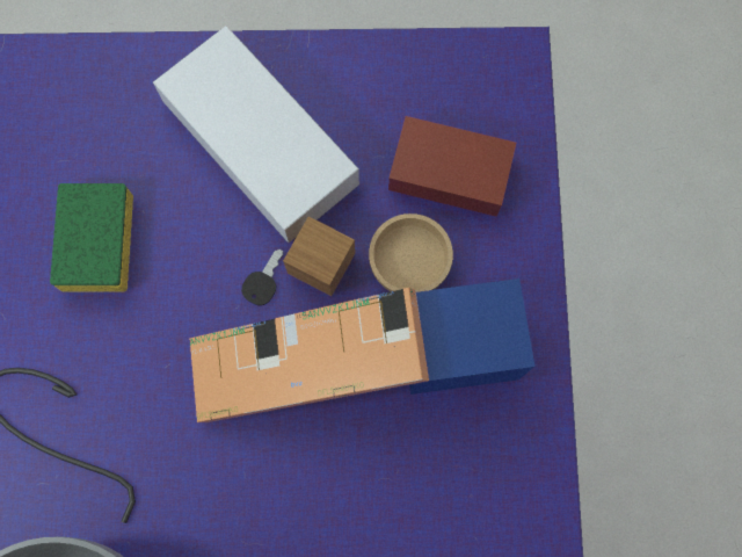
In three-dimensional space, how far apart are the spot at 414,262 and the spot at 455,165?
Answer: 3.4 inches
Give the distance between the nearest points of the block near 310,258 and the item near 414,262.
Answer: 0.5 inches
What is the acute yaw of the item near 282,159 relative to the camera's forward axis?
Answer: 41 deg
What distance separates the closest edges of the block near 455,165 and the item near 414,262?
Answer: 0.8 inches
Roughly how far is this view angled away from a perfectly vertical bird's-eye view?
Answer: 13 deg
